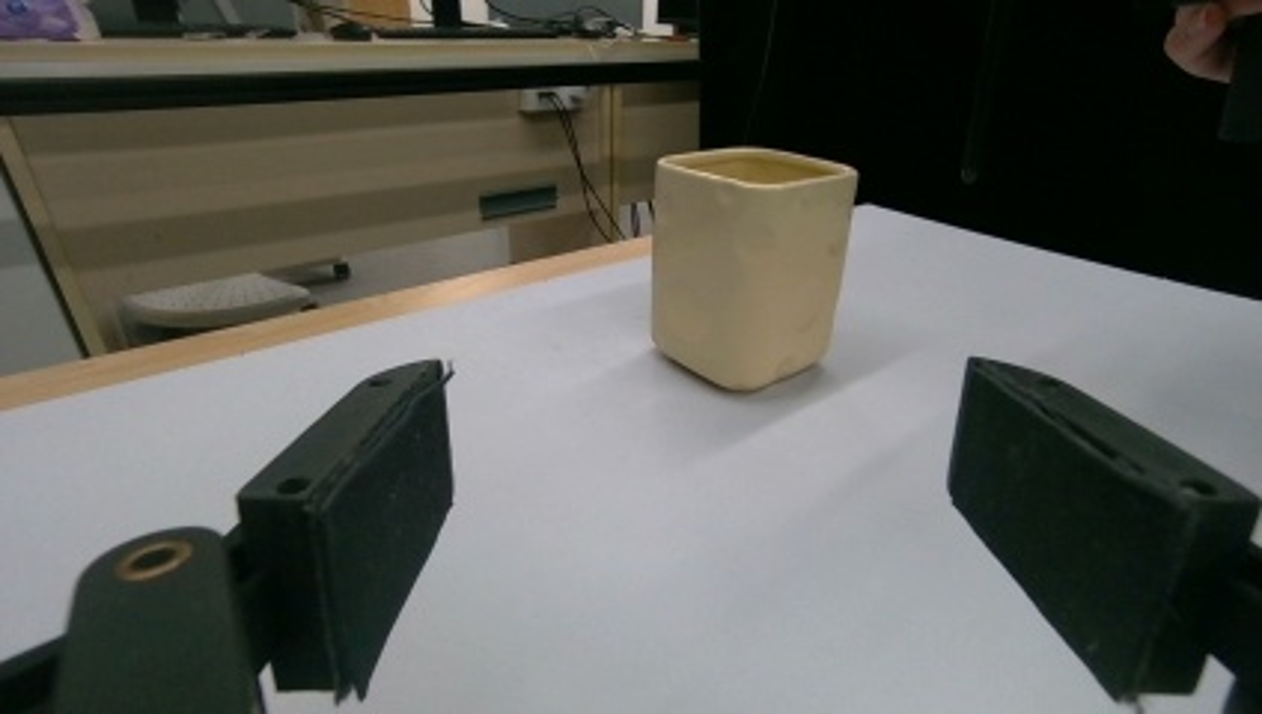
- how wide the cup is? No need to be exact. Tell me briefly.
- About 10 centimetres across.
